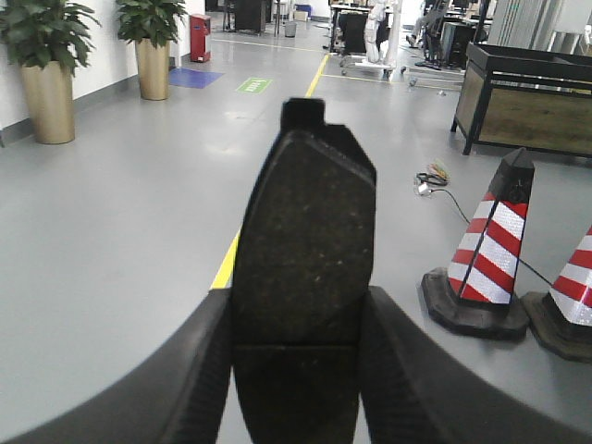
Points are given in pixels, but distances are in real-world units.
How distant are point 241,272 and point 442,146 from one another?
3.80 metres

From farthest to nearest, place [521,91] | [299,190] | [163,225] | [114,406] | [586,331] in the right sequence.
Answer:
1. [521,91]
2. [163,225]
3. [586,331]
4. [299,190]
5. [114,406]

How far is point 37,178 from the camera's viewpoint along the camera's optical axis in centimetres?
257.6

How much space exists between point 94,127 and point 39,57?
771 millimetres

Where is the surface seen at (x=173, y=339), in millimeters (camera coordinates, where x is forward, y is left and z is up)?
(98, 26, -28)

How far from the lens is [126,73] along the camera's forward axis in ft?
14.14

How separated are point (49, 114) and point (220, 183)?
1.26m

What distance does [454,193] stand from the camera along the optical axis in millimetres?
2858

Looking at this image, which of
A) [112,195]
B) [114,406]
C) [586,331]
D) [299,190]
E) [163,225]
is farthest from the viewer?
[112,195]

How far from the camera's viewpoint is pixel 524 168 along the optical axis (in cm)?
155.0

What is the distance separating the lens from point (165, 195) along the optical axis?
8.189 feet

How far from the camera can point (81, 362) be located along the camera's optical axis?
1.43m

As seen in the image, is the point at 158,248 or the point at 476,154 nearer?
the point at 158,248

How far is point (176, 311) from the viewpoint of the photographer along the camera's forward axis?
1672 millimetres

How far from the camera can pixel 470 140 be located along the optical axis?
139.14 inches

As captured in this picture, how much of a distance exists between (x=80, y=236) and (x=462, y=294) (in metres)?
1.65

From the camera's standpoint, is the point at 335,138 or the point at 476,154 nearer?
the point at 335,138

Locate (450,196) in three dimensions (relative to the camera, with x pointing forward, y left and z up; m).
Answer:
(2.824, -0.964, 0.065)

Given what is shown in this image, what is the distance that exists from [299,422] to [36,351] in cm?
160.5

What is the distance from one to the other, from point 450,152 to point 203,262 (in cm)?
237.6

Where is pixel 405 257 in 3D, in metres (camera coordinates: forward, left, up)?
(2.153, -0.522, -0.239)

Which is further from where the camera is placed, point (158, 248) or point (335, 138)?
point (158, 248)

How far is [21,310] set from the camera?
161.6 cm
